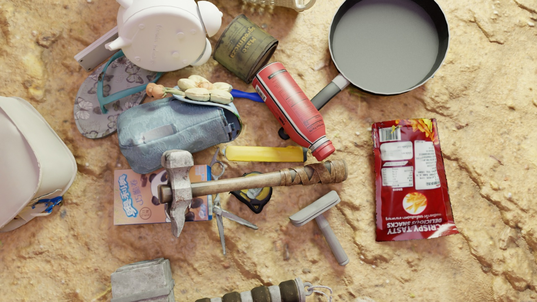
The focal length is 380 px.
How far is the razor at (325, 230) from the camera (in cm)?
64.0
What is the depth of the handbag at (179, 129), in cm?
59.7
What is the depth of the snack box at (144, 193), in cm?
60.8
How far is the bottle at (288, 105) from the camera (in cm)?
63.3
